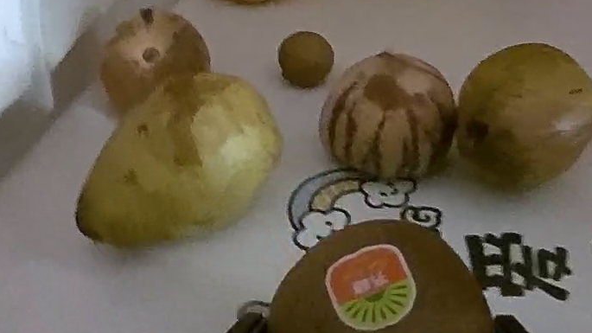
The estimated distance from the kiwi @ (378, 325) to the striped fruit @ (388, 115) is 11.3 cm.
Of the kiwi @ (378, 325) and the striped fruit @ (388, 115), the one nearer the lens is the kiwi.
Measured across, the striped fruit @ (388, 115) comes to 4.9 cm.
